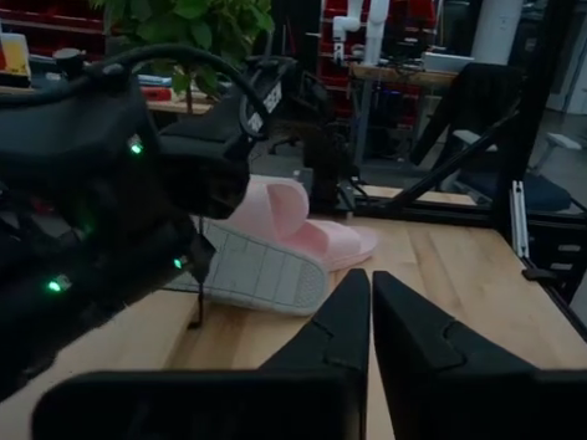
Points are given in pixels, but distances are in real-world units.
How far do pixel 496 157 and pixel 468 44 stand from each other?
162.38 inches

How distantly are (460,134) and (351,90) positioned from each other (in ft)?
3.00

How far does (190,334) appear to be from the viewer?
1.622 ft

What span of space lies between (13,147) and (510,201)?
0.79 m

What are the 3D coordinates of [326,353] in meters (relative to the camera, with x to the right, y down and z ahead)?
(0.005, 0.021, 0.063)

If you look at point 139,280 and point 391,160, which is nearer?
point 139,280

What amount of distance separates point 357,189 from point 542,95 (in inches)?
15.62

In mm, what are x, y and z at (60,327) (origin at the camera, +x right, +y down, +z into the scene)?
(-127, 59, 232)

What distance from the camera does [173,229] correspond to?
0.846 feet

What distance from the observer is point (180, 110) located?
2118 millimetres

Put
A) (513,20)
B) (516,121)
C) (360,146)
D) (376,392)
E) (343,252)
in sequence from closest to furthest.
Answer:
(376,392) → (343,252) → (516,121) → (360,146) → (513,20)

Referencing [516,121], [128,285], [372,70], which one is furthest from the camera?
[372,70]

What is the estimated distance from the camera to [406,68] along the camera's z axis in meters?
2.45

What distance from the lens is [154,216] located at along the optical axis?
0.788 feet

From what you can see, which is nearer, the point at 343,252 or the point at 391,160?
the point at 343,252

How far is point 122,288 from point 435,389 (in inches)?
8.90

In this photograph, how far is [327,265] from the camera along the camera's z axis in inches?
24.38

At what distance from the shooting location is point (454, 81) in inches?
88.57

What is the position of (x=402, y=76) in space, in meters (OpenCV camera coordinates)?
(0.673, -0.885, 2.427)

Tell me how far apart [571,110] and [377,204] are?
17.410 feet

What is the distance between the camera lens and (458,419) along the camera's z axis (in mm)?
51

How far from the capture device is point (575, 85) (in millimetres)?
4685

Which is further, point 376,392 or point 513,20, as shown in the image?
point 513,20
